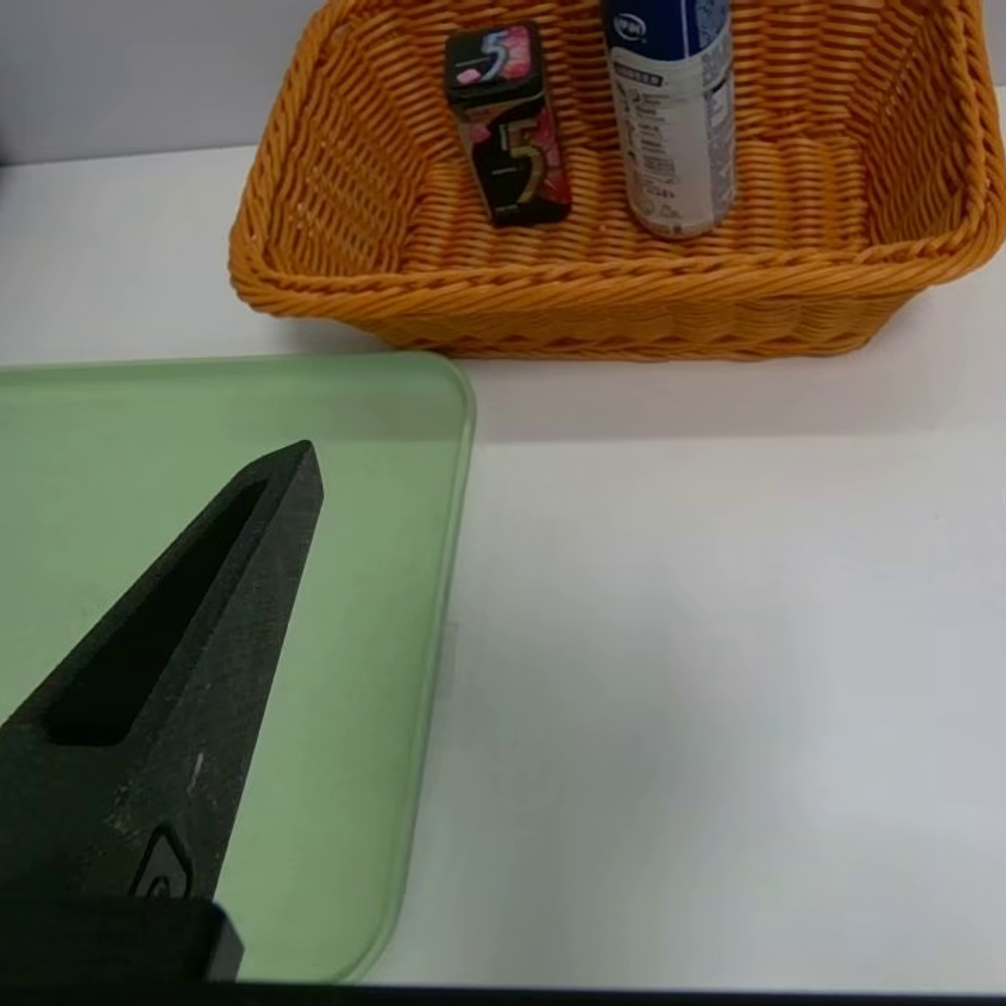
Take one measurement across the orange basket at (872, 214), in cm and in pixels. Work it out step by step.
Real size ≈ 29.5 cm
Edges: (248, 179), (1005, 179)
Apparent size = 1005 − 248 = 757 px
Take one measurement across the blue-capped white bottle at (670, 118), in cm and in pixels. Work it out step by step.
Real size ≈ 4.7 cm
Edges: (618, 120), (733, 116)
Apparent size = √((733 − 618)² + (120 − 116)²) = 115 px
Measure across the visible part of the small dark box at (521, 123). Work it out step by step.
Real size ≈ 4.1 cm
Edges: (461, 136), (555, 117)
Apparent size = √((555 − 461)² + (136 − 117)²) = 96 px
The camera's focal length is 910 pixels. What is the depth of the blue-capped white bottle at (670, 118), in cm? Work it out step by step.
Distance from the camera = focal length × real size ÷ apparent size = 910 × 4.7 ÷ 115 = 37.2 cm
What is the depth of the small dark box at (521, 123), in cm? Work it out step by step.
Distance from the camera = focal length × real size ÷ apparent size = 910 × 4.1 ÷ 96 = 38.9 cm
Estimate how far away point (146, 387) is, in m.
0.44
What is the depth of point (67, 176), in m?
0.54
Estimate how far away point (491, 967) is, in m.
0.30
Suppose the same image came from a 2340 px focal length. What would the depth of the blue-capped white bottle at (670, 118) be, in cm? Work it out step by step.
Distance from the camera = focal length × real size ÷ apparent size = 2340 × 4.7 ÷ 115 = 95.6 cm
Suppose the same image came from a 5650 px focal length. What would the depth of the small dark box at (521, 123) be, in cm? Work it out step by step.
Distance from the camera = focal length × real size ÷ apparent size = 5650 × 4.1 ÷ 96 = 241.3 cm
